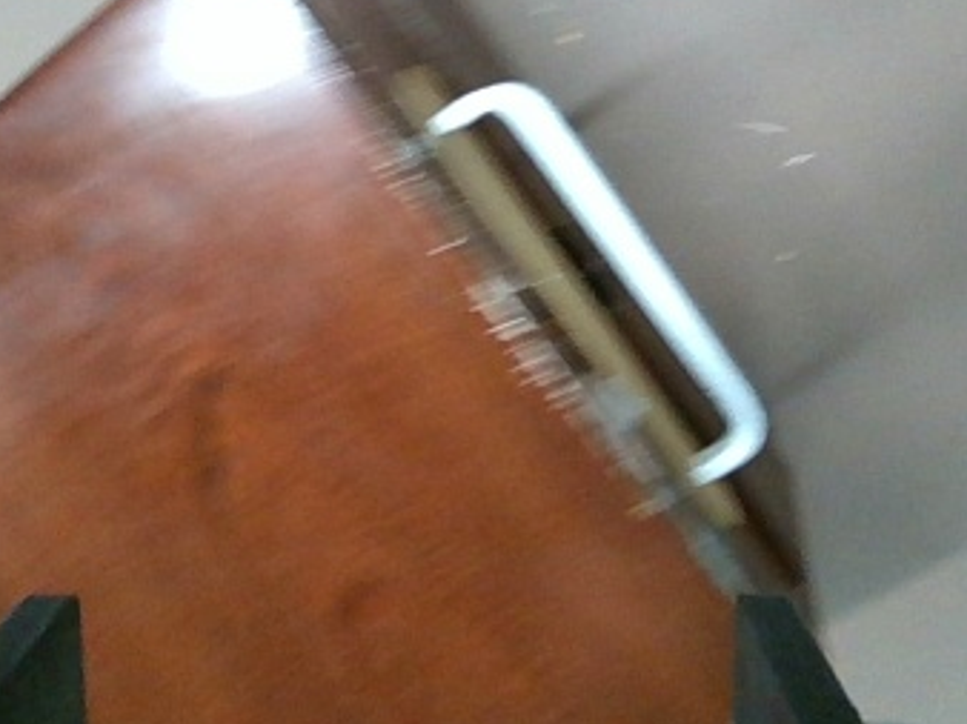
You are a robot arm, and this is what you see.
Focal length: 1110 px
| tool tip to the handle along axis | 229 millimetres |
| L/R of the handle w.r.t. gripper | right |
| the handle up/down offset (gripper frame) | 76 millimetres up |
